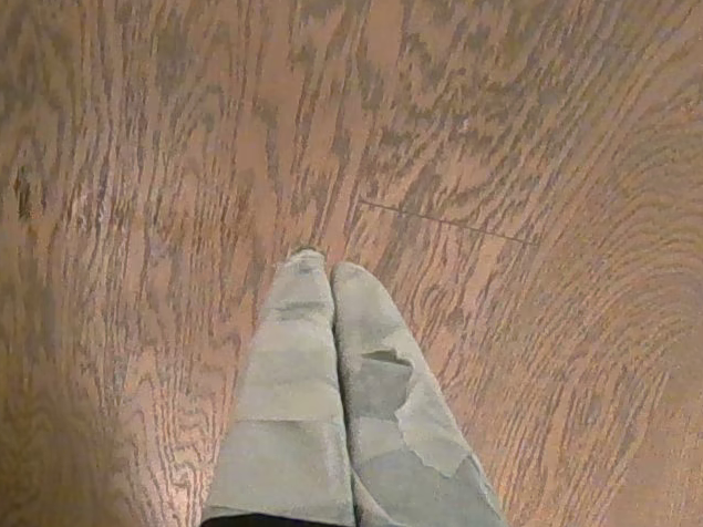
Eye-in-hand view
Roughly how far is the spot at (x=128, y=185) from the spot at (x=658, y=382) in the actual scene? -> Roughly 39.7 cm
Can you tell how far the spot at (x=658, y=382) is from the camera? -> Roughly 54.0 cm
distance camera the spot at (x=59, y=417) -> Roughly 48.3 cm
Depth reading at the spot at (x=623, y=219)? -> Roughly 50.4 cm
